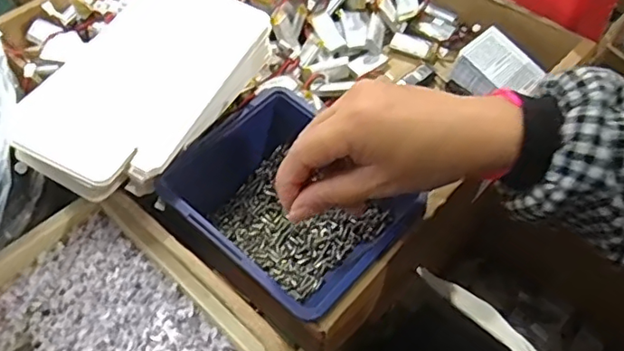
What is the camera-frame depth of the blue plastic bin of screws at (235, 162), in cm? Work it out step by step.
Edge pixels: (206, 134), (370, 266)
True span parallel to the image plane ≈ 14.3 cm
Span in pixels = √((370 - 206)² + (266 - 134)²) = 211 px
Focal length ≈ 570 px
Distance = focal length · true span / span in pixels = 570 · 14.3 / 211 = 38.6 cm
